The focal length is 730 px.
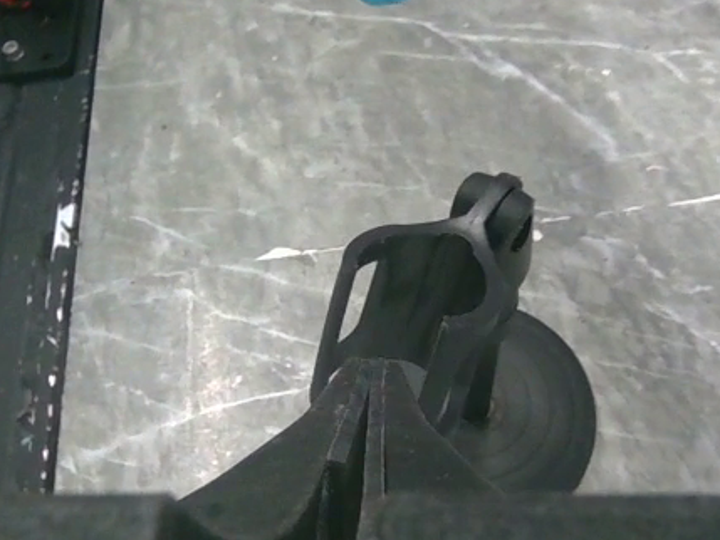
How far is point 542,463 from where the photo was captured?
317 millimetres

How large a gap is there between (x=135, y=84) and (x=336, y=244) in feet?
0.60

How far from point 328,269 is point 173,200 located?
0.343 feet

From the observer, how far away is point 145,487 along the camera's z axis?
348 millimetres

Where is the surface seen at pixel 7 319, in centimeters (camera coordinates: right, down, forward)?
(-18.8, 2.7, 39.8)

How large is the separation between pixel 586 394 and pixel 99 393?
24.0 centimetres

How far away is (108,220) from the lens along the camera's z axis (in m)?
0.43

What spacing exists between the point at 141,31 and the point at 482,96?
23.6 cm

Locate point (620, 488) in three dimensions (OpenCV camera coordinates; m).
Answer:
(0.119, 0.100, 0.324)

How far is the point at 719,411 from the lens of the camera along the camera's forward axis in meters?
0.34

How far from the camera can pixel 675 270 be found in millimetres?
374

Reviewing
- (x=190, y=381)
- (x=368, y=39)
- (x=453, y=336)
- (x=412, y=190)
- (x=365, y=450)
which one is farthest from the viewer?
(x=368, y=39)

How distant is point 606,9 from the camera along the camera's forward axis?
47.1cm

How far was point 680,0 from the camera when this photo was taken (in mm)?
469

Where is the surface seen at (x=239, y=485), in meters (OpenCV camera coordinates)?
(-0.014, 0.025, 0.083)

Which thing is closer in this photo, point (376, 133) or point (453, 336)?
point (453, 336)

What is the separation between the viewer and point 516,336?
13.74 inches

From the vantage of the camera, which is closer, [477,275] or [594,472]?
[477,275]

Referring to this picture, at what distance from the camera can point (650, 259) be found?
37.9cm

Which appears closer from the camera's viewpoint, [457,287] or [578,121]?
[457,287]

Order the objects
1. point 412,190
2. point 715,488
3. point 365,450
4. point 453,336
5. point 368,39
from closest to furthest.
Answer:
point 365,450, point 453,336, point 715,488, point 412,190, point 368,39

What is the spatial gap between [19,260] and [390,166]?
21.5 cm

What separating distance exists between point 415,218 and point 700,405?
175 mm
